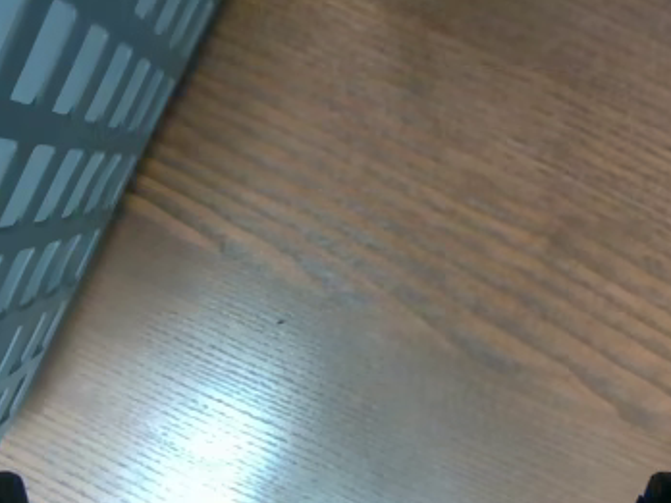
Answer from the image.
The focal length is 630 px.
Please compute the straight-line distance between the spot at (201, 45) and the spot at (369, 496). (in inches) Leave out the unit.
9.8
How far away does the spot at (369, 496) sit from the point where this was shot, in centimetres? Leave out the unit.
32.5
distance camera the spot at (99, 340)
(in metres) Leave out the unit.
0.329
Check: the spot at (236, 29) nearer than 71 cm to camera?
Yes
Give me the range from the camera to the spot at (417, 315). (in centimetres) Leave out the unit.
31.9
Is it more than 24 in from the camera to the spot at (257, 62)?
No
